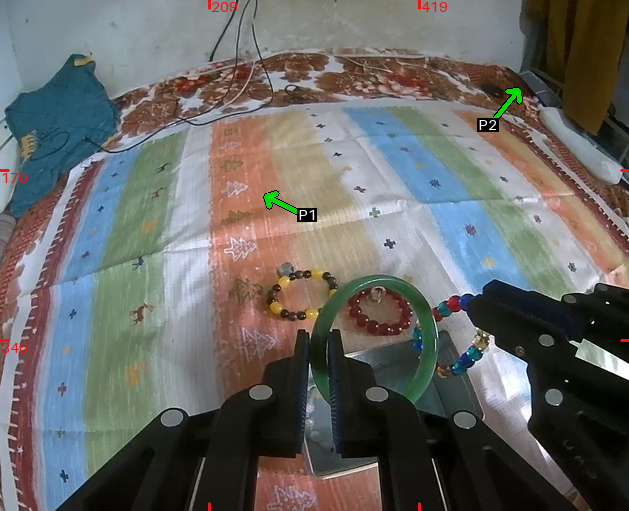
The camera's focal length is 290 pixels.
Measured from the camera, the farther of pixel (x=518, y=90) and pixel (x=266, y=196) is pixel (x=518, y=90).
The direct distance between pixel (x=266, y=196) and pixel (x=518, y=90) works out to 110.2 centimeters.
